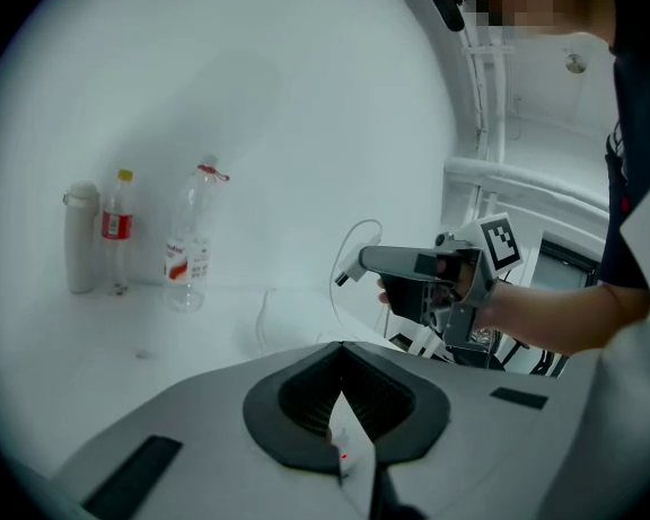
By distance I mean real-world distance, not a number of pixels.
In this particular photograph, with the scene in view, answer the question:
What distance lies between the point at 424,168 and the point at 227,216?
1.294 meters

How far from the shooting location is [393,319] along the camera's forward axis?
141.3 centimetres

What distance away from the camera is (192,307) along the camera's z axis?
0.322 m

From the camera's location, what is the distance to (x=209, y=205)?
0.301 m

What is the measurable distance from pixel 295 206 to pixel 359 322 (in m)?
0.431

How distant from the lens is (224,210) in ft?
1.278

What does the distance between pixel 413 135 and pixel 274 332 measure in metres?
1.204

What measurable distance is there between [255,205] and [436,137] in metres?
1.476

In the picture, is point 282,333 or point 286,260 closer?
point 282,333

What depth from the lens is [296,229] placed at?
55.4cm

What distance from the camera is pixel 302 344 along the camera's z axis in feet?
1.184

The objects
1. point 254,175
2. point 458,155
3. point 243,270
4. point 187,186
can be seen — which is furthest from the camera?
point 458,155

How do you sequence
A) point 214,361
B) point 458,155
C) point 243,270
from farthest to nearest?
point 458,155, point 243,270, point 214,361

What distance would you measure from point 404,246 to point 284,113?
3.679ft

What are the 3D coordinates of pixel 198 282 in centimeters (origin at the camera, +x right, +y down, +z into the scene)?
(-26.4, 4.7, 31.3)

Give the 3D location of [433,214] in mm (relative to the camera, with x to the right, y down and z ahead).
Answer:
(1083, -457, 1477)

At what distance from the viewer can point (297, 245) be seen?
580mm

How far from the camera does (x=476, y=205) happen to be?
1312mm

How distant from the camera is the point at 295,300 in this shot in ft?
1.794

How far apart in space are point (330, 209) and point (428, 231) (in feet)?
4.411

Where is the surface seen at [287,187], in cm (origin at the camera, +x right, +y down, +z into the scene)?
(-11.4, -21.4, 48.1)

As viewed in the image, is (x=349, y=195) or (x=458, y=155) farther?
(x=458, y=155)

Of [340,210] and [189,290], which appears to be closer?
[189,290]
